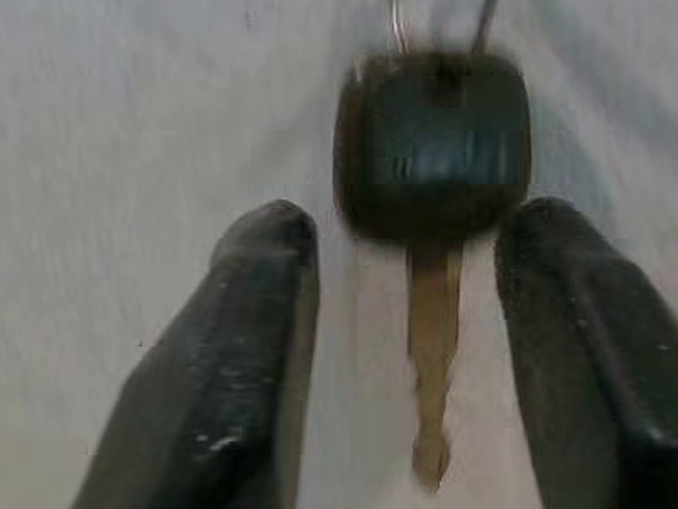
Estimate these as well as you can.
Q1. the depth at point (430, 53)? Measure in inches. Roughly is fine. Spell it out.
A1. four inches

Q2. Can you tell how far point (266, 256) is from the camera? Measure in inches. Roughly is fine. Spell it out.
A2. three inches

Q3. From the camera's viewpoint, is point (82, 26) closer in than point (626, 388)?
A3. no

